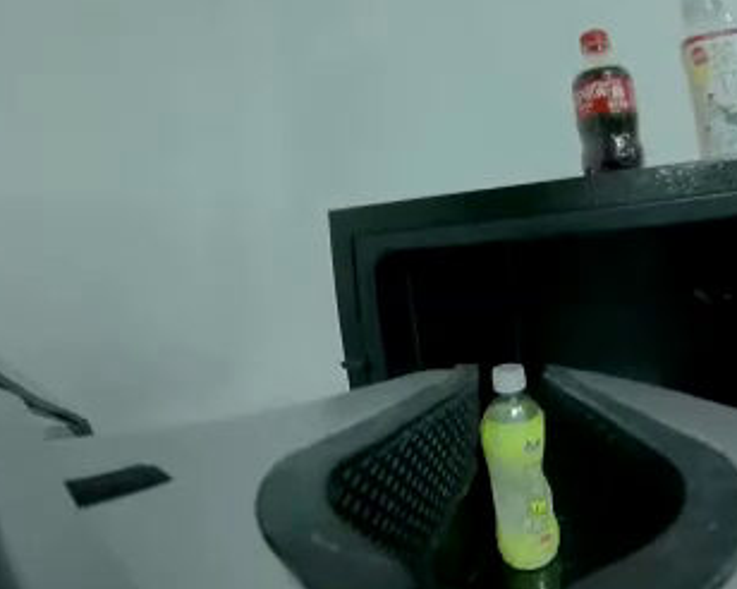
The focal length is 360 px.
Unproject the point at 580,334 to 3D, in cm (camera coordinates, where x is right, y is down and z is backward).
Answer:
(28.9, 7.0, -46.2)

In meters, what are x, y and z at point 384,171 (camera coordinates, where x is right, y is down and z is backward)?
(0.021, -0.229, -0.673)

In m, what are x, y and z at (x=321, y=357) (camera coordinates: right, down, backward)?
(-0.100, 0.134, -0.827)

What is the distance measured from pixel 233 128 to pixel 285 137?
168 millimetres

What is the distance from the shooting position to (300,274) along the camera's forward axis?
0.812 m

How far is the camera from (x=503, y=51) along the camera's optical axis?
0.509m

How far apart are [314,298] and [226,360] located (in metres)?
0.288

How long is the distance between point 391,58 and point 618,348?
2.163ft

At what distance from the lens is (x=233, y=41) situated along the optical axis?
806mm

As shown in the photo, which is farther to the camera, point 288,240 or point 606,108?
point 288,240

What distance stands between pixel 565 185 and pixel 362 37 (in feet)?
2.207

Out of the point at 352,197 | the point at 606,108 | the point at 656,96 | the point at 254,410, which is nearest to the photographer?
the point at 606,108

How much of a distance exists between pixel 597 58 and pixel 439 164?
1.277ft

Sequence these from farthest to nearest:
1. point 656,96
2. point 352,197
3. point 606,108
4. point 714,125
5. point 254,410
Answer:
point 254,410, point 352,197, point 656,96, point 606,108, point 714,125

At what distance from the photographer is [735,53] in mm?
141

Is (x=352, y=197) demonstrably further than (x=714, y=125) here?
Yes

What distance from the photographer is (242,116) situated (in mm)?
826

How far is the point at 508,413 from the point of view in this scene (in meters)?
0.320

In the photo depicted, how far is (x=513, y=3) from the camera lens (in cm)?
47.7

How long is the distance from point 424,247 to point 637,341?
1.277ft

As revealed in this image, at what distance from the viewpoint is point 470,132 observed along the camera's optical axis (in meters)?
0.574

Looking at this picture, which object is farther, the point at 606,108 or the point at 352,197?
the point at 352,197

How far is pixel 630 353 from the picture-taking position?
42.9cm
